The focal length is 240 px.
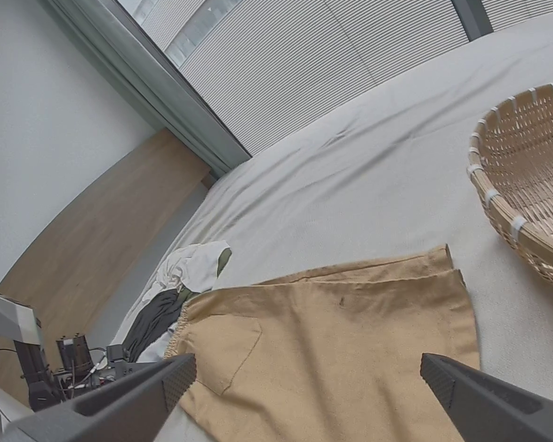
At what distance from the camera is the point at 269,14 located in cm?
97.1

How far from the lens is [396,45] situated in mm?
886

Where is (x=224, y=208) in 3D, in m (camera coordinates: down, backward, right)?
(-0.050, -0.940, -0.202)

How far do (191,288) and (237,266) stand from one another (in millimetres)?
150

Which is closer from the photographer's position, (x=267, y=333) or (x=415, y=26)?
(x=267, y=333)

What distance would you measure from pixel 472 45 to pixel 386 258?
3.164 feet

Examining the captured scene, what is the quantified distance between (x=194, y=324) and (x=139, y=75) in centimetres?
139.3

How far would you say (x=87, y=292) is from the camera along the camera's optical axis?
0.838 metres

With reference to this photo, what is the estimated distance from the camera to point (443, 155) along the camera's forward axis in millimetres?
327

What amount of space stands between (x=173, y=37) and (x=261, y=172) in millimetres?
1025

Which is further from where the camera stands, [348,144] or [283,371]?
[348,144]

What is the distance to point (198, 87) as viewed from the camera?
1.326 m

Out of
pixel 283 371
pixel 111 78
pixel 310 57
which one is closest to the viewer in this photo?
pixel 283 371

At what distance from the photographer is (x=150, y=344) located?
49.7 centimetres

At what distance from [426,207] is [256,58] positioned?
47.82 inches

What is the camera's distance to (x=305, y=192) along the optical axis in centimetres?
55.7

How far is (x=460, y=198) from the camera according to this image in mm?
251

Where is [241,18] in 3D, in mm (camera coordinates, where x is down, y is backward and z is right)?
(-1002, -1018, -199)

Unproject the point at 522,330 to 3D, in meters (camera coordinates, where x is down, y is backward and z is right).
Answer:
(0.082, -0.117, 0.184)

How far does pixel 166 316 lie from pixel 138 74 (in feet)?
4.266

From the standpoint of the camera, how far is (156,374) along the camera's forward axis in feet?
0.227

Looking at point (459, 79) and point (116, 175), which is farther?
point (116, 175)

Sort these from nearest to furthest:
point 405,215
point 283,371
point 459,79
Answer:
point 283,371, point 405,215, point 459,79
